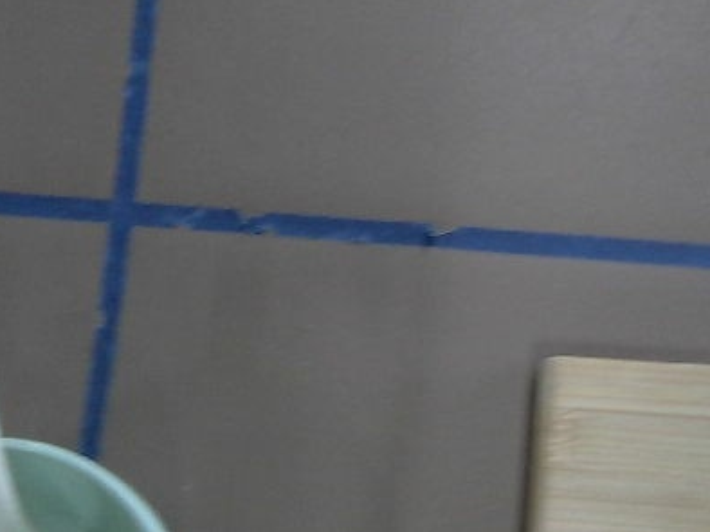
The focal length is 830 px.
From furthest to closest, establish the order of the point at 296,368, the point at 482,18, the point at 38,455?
1. the point at 482,18
2. the point at 296,368
3. the point at 38,455

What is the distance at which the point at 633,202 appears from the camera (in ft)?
1.126

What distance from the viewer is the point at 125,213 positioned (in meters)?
0.349

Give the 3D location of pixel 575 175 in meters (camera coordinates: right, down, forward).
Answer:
(0.091, -0.037, 0.346)

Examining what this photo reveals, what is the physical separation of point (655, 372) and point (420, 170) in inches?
4.85

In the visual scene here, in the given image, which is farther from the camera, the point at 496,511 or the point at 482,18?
the point at 482,18

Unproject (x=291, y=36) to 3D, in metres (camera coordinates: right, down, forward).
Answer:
(-0.027, -0.096, 0.359)

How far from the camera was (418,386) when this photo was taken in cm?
33.3

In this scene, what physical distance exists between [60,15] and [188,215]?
103 mm

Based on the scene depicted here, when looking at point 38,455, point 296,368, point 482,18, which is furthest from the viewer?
point 482,18

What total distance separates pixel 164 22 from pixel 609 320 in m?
0.224

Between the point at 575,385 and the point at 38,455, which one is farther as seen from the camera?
the point at 575,385

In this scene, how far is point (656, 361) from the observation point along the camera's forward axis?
1.088 ft

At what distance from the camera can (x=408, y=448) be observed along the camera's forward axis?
329 millimetres

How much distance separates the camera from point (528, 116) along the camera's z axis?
35.1 centimetres

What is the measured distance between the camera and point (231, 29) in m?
0.361

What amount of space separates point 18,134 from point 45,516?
0.520 ft

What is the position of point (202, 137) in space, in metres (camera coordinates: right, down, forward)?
(-0.063, -0.053, 0.353)

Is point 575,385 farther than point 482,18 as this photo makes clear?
No

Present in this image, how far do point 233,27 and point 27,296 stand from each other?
0.141 m

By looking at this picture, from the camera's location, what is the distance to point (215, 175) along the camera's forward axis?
35.0 cm

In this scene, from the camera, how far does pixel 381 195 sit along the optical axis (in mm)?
347

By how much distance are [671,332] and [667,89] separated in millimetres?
102
